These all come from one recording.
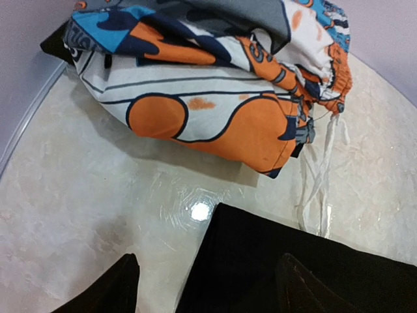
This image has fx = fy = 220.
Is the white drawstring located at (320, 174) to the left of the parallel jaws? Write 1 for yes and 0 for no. 0
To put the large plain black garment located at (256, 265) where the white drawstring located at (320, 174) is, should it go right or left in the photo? Right.
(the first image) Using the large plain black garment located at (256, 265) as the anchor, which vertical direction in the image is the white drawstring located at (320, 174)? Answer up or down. Up.
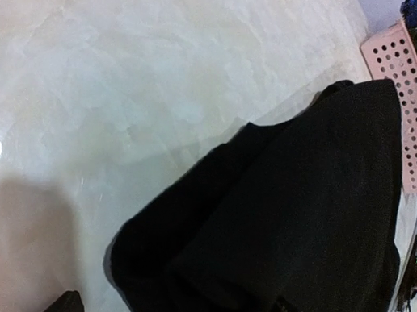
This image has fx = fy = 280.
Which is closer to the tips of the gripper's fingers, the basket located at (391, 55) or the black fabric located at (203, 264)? The black fabric.
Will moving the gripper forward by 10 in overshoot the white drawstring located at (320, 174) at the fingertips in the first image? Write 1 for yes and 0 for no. 1
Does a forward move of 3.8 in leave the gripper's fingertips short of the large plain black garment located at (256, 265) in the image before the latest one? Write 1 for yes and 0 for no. 0
